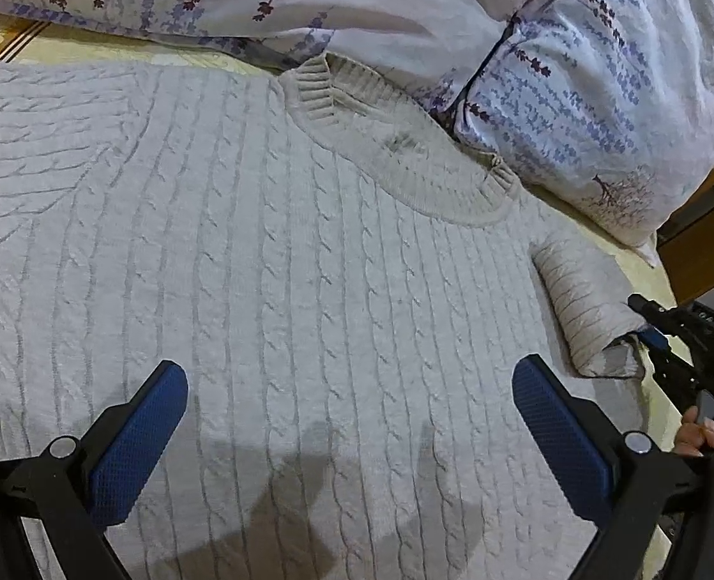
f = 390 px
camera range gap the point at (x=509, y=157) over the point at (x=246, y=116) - 10.9 centimetres
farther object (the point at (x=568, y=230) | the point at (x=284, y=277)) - the point at (x=568, y=230)
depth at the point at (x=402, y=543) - 15.0 centimetres
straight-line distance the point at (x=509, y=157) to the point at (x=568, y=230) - 10.3 centimetres
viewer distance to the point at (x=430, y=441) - 18.1 centimetres
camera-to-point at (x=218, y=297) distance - 15.8 centimetres
